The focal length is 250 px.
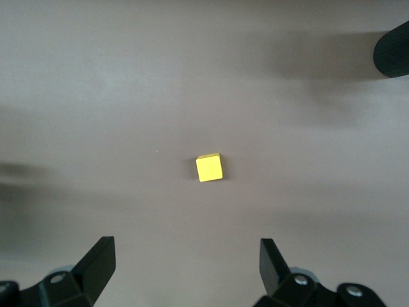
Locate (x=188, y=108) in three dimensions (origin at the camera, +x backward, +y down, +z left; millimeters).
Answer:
(-559, -104, 40)

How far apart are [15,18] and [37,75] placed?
0.427ft

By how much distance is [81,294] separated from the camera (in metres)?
0.10

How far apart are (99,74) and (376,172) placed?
662 millimetres

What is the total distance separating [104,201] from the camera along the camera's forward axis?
606mm

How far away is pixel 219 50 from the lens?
0.54 metres

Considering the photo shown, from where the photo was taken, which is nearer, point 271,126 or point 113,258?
point 113,258

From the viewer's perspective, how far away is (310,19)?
1.684 ft

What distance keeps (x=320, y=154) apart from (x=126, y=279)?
568mm

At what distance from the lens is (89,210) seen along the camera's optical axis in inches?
24.12

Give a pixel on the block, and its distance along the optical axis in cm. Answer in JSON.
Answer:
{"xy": [209, 168], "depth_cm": 52.5}

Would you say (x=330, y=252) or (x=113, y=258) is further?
(x=330, y=252)

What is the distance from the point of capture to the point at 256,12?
51.9 centimetres

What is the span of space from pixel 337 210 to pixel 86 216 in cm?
60.7

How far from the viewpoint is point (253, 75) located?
1.765ft

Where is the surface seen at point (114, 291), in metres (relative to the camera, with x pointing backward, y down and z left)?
(-0.642, 0.358, 0.241)

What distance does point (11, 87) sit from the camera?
0.58 metres

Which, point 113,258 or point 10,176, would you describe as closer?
point 113,258
